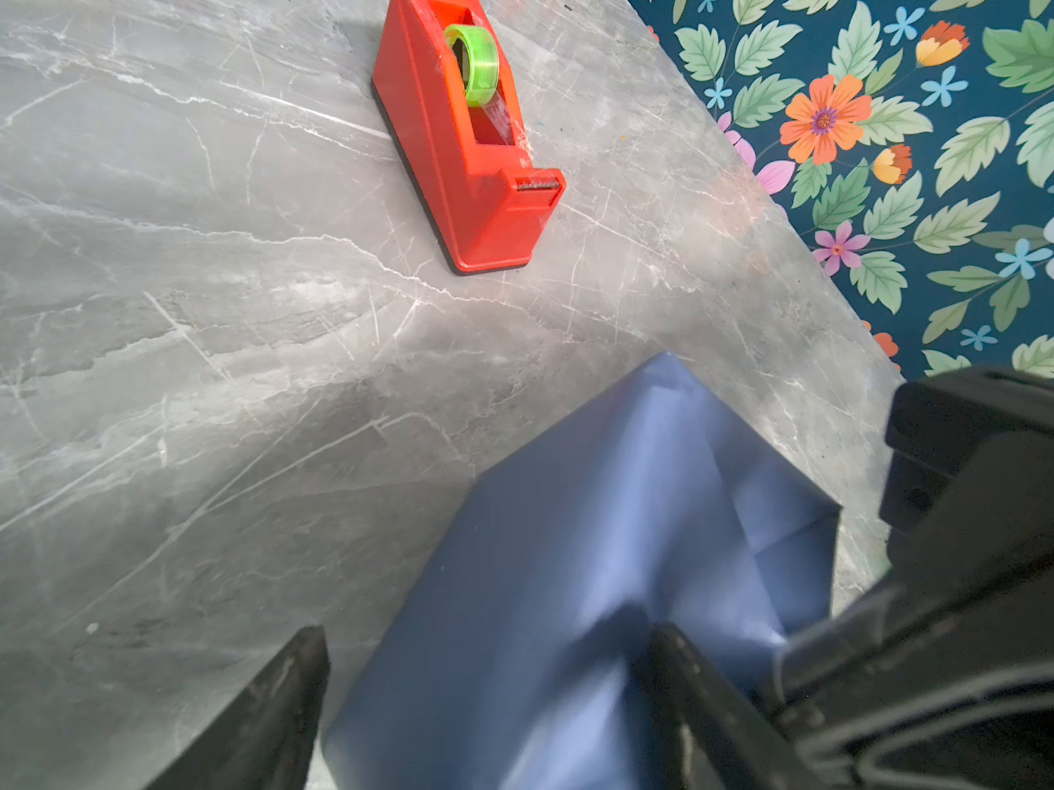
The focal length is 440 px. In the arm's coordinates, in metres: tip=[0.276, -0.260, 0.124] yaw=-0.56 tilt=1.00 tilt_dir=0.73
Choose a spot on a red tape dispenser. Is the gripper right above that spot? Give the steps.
Red tape dispenser: at (443, 70)
Where the gripper would land: (486, 653)
Gap right in the image: about -0.007 m
Gap up in the image: about 0.267 m
Image right, in the arm's axes = (cos(yaw), sin(yaw)) = (cos(-0.56), sin(-0.56)) = (0.847, -0.531)
Image up, in the arm's axes = (-sin(yaw), cos(yaw)) = (0.531, 0.847)
Move = gap right * image right + gap up * image up = -0.007 * (0.847, -0.531) + 0.267 * (0.531, 0.847) = (0.136, 0.230) m
Target = tip + move = (0.276, -0.260) + (0.136, 0.230) = (0.412, -0.030) m
Distance to move = sqrt(0.136^2 + 0.230^2) = 0.267 m
Lined up (within 0.02 m)? 0.267 >= 0.02, so no
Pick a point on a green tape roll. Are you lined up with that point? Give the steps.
Green tape roll: at (473, 45)
Where the gripper would land: (486, 653)
Gap right in the image: about 0.006 m (measured parallel to the ground, though from here the point appears left of the landing spot)
Gap up in the image: about 0.281 m
Image right, in the arm's axes = (cos(yaw), sin(yaw)) = (cos(-0.56), sin(-0.56)) = (0.847, -0.531)
Image up, in the arm's axes = (-sin(yaw), cos(yaw)) = (0.531, 0.847)
Move = gap right * image right + gap up * image up = 0.006 * (0.847, -0.531) + 0.281 * (0.531, 0.847) = (0.154, 0.235) m
Target = tip + move = (0.276, -0.260) + (0.154, 0.235) = (0.430, -0.025) m
Distance to move = sqrt(0.154^2 + 0.235^2) = 0.281 m
Lined up (within 0.02 m)? 0.281 >= 0.02, so no
